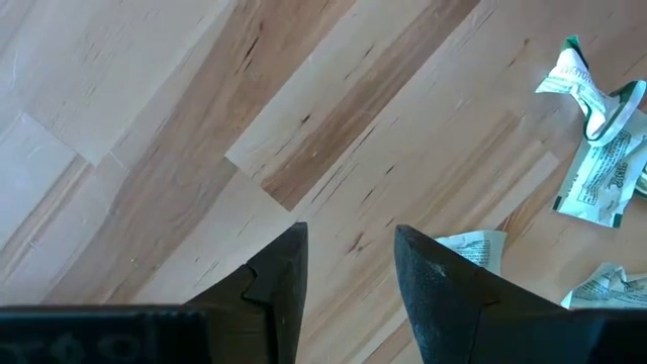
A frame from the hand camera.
> For the fingertips to meet the crinkled packet at (608,109), what sideways, vertical and forward/back shift is required?
right 12.3 cm / up 3.7 cm / forward 6.0 cm
